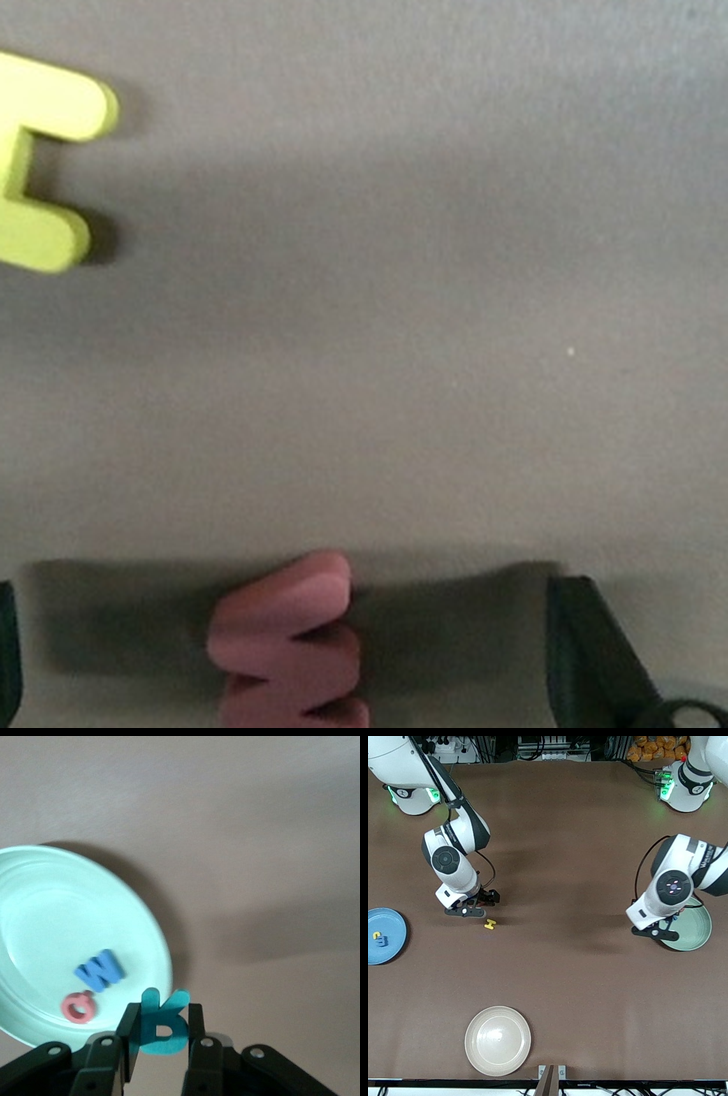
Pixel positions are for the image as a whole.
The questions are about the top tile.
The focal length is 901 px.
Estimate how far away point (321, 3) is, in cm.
13.4
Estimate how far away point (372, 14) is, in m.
0.134
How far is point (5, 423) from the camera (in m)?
0.147
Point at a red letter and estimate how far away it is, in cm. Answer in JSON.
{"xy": [293, 659], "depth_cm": 14.4}
